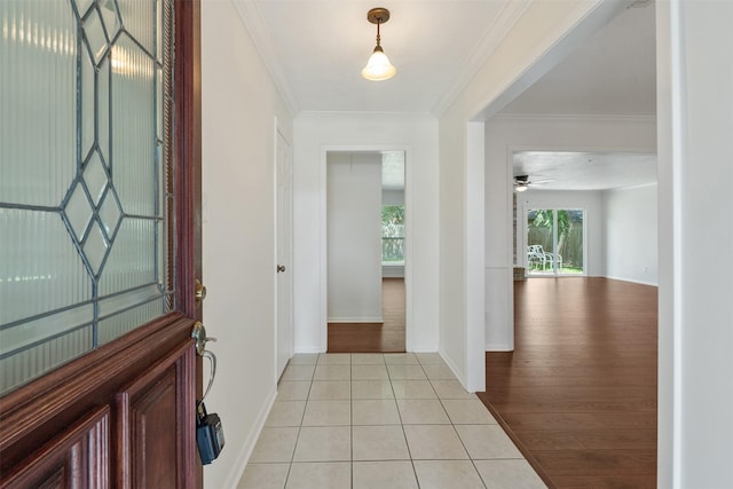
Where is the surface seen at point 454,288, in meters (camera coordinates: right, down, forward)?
(0.79, 0.39, 3.10)

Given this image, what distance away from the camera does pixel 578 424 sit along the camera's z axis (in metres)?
2.24

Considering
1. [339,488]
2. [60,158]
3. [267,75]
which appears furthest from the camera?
[267,75]

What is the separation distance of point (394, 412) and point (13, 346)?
2233mm

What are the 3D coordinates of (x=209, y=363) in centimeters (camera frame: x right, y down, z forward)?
(-67, 51, 146)

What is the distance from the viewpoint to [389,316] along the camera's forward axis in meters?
5.21

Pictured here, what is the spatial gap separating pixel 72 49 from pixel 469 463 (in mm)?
2243

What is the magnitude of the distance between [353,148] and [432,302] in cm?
182

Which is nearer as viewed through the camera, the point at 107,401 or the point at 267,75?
the point at 107,401

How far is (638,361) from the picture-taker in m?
3.30

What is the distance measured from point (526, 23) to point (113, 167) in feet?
6.70

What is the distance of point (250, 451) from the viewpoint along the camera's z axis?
1.91m

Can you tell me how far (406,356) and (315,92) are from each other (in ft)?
8.70

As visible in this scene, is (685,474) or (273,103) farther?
(273,103)

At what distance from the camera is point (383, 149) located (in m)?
3.58

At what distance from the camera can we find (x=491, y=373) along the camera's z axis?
3055 millimetres

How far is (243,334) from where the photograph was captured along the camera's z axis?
6.15 ft

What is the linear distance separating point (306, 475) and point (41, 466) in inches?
61.3

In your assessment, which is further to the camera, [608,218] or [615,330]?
[608,218]

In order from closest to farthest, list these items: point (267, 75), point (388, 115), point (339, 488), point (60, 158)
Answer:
point (60, 158) < point (339, 488) < point (267, 75) < point (388, 115)

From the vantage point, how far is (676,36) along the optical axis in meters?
0.94

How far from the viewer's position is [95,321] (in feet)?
2.15

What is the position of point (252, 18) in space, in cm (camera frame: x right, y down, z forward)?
(-64, -126, 192)
